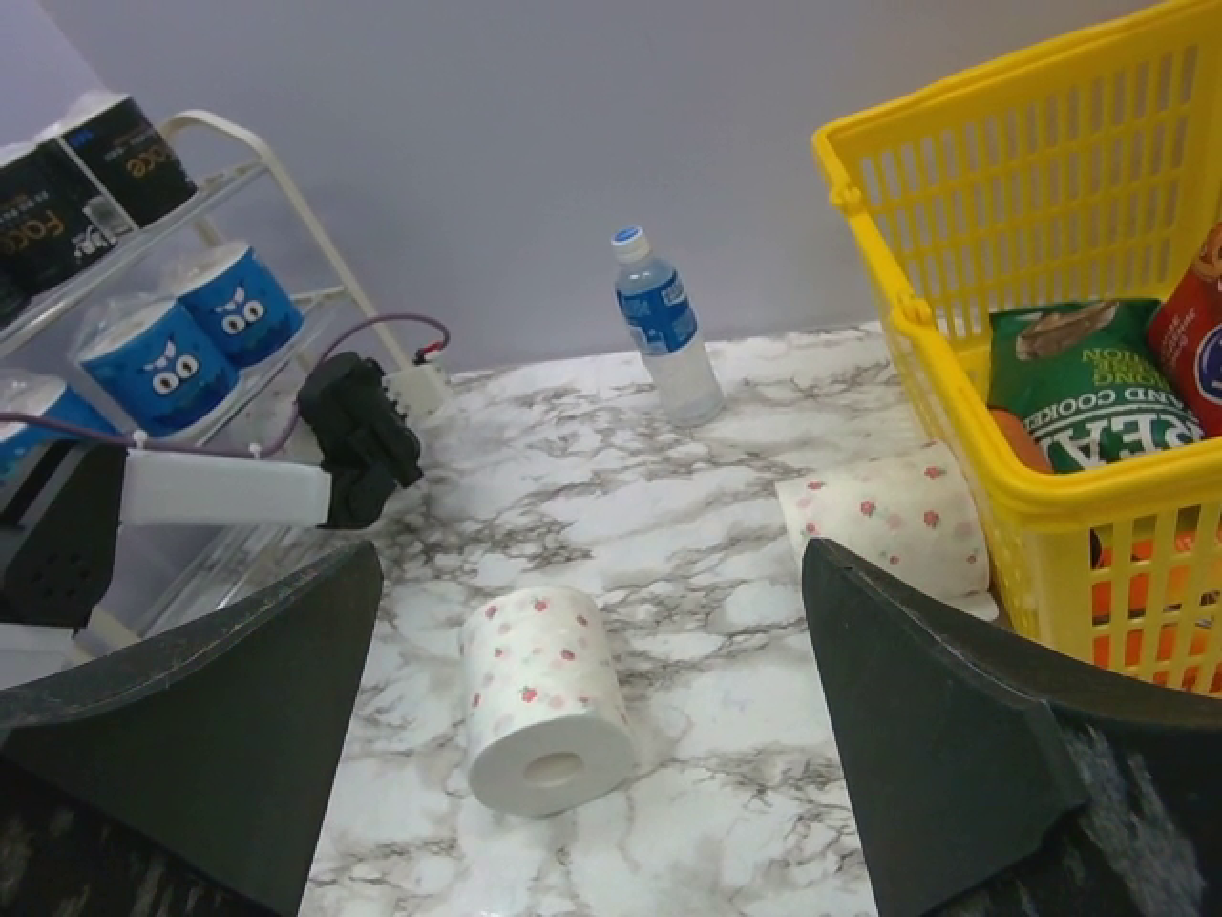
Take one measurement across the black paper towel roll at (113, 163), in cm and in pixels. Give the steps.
Real size ≈ 8.0 cm
Opposite edges: (88, 182), (157, 132)
Apparent size = sqrt((157 - 88)^2 + (182 - 132)^2) = 85 px
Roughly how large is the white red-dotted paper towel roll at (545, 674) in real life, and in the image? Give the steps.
Real size ≈ 15.2 cm
Opposite edges: (541, 587), (553, 812)
Apparent size = sqrt((553 - 541)^2 + (812 - 587)^2) = 225 px
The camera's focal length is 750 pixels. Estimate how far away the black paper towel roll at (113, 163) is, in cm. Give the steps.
Distance from the camera = focal length * real size / apparent size = 750 * 8.0 / 85 = 70.6 cm
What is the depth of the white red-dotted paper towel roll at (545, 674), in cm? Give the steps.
Distance from the camera = focal length * real size / apparent size = 750 * 15.2 / 225 = 50.7 cm
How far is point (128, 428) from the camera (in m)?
0.73
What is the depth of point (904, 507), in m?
0.47
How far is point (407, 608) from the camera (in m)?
0.73
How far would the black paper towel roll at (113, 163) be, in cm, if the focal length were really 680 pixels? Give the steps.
Distance from the camera = focal length * real size / apparent size = 680 * 8.0 / 85 = 64.0 cm
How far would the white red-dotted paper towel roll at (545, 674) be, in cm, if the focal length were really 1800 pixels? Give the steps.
Distance from the camera = focal length * real size / apparent size = 1800 * 15.2 / 225 = 121.6 cm
